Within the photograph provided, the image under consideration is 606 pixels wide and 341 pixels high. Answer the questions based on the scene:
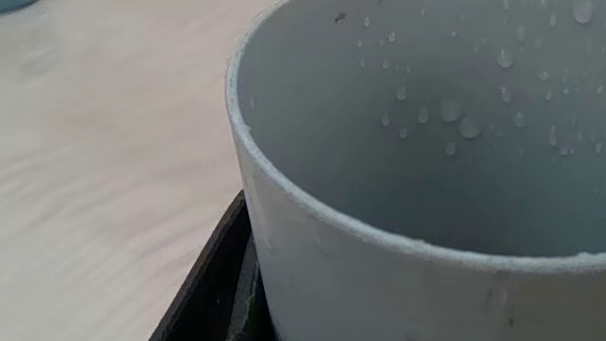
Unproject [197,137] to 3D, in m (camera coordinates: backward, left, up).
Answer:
(-0.454, 0.069, 0.022)

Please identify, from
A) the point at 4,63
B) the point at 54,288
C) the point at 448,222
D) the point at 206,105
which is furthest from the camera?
the point at 4,63

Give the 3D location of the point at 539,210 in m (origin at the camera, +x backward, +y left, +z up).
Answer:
(-0.132, -0.050, -0.008)

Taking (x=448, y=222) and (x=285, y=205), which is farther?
(x=448, y=222)

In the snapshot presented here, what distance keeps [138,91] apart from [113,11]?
194 millimetres

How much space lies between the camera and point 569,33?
0.379 feet

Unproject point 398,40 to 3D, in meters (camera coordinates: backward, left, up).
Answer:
(-0.122, -0.018, 0.024)

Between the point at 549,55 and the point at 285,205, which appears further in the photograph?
the point at 549,55

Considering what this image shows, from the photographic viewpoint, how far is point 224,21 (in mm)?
640

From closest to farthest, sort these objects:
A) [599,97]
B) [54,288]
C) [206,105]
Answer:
[599,97] < [54,288] < [206,105]

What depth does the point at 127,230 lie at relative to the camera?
36.8 cm

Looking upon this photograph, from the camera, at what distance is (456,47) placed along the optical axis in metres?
0.124

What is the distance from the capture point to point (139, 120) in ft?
1.587

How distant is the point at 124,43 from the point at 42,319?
13.79 inches

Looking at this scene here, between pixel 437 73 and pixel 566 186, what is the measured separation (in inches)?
1.37

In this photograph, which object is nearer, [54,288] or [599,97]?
[599,97]

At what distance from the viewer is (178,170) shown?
41.8cm

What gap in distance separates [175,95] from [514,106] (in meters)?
0.410

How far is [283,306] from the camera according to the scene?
88 mm

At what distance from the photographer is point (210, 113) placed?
482 millimetres

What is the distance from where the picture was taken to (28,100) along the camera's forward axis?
52.7 cm

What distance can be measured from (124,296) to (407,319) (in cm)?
26.9

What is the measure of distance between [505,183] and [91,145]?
373 mm
